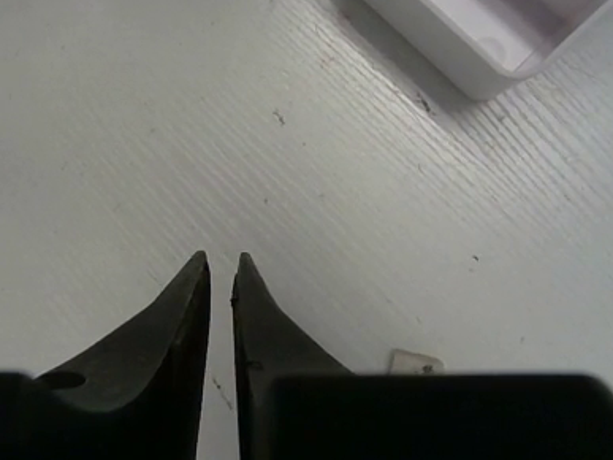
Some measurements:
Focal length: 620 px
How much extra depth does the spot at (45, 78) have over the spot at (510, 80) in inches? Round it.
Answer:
3 in
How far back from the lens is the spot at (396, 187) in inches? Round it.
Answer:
10 in
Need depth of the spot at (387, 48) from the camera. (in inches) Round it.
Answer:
10 in
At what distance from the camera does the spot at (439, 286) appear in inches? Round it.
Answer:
11 in
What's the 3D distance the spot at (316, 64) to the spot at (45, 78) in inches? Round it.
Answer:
5 in
